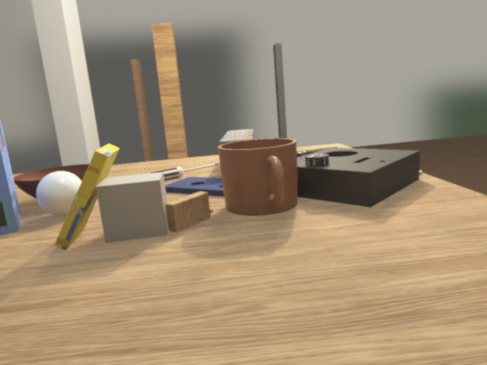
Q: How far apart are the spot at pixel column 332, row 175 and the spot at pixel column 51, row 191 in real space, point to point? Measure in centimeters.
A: 33.5 cm.
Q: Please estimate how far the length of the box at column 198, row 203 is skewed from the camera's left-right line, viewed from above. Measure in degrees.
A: 53 degrees.
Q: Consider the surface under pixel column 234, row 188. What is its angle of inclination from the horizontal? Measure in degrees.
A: 88 degrees.
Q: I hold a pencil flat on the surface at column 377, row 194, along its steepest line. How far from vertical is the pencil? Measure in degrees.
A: 0 degrees.
